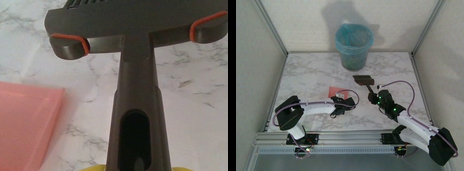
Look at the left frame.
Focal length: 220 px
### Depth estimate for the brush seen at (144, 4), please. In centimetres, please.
16 centimetres

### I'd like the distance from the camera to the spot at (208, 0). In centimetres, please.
15 centimetres

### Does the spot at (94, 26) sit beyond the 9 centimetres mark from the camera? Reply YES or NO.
YES

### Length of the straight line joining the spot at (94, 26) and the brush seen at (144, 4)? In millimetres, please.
41 millimetres

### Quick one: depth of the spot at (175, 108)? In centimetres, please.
21 centimetres

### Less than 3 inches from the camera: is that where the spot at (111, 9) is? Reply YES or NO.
NO

